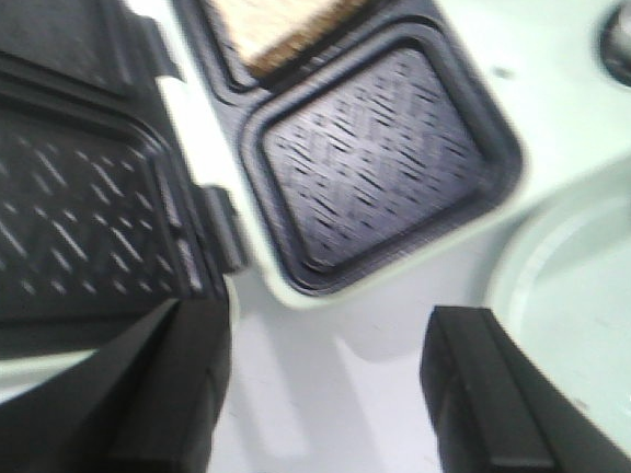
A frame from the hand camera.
Prompt: how far is it point (389, 100) to point (9, 454)
(Unit: inches) A rough figure will do.
Response: Approximately 10 in

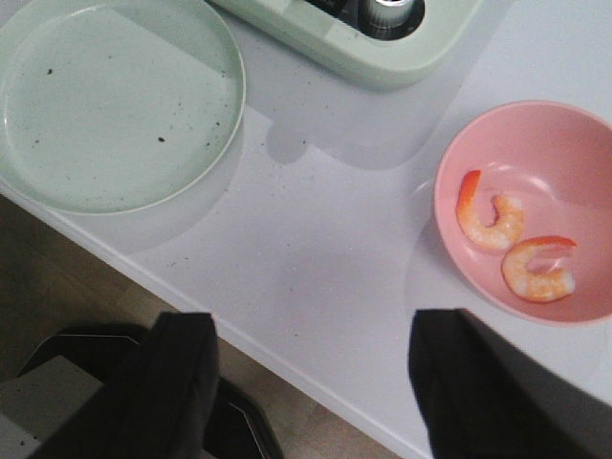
Prompt: how far is it point (495, 281) to point (315, 207)
(Unit: inches) A rough figure will do.
Response: Approximately 5 in

